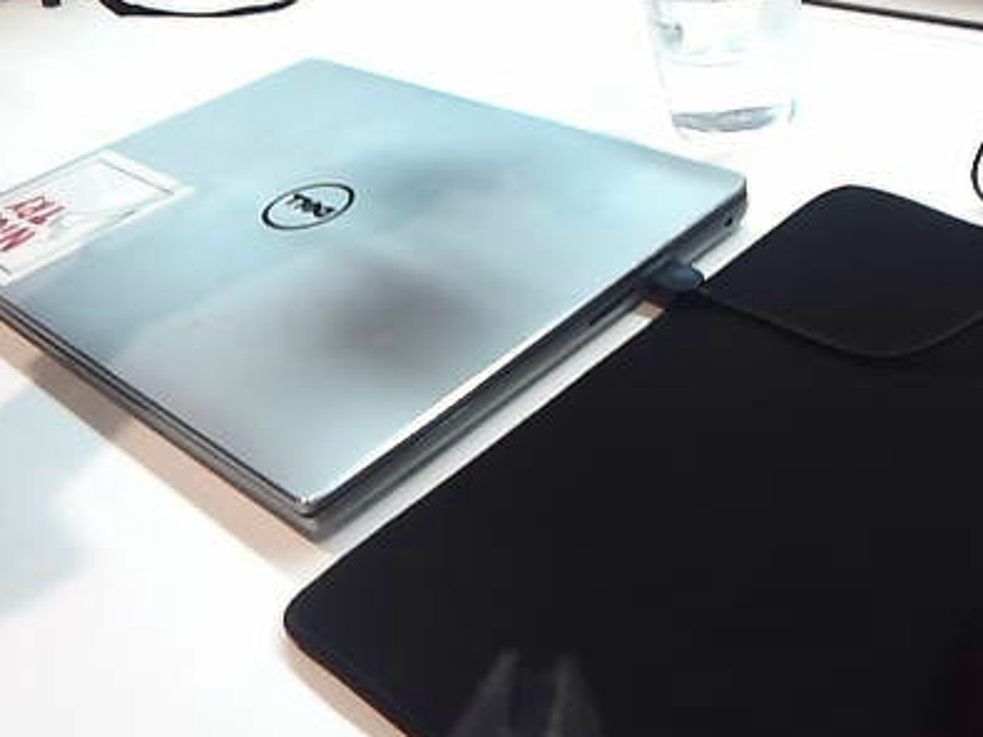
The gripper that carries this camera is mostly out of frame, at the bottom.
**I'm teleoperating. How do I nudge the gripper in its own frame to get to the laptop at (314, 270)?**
left: 12.8 cm, down: 15.2 cm and forward: 31.2 cm

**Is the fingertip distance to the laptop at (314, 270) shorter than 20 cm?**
no

